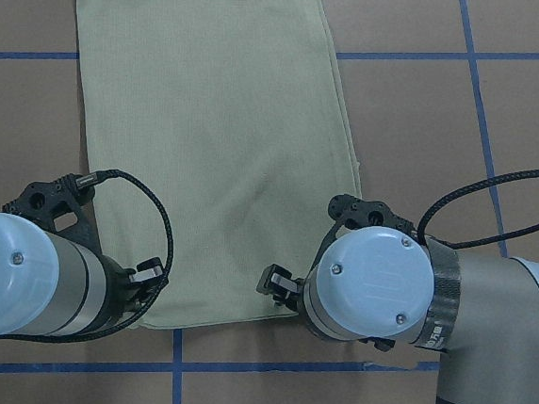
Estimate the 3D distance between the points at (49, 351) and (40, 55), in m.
0.386
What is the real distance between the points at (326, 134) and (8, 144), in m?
0.412
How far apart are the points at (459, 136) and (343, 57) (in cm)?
18.2
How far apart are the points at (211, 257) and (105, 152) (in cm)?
18.3
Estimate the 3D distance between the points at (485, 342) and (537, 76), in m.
0.543
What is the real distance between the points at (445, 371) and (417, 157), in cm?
40.0
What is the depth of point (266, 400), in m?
0.745
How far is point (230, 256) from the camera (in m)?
0.787
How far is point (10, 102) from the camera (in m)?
0.870
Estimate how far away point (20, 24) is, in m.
0.916
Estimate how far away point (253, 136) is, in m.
0.852
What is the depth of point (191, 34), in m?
0.901
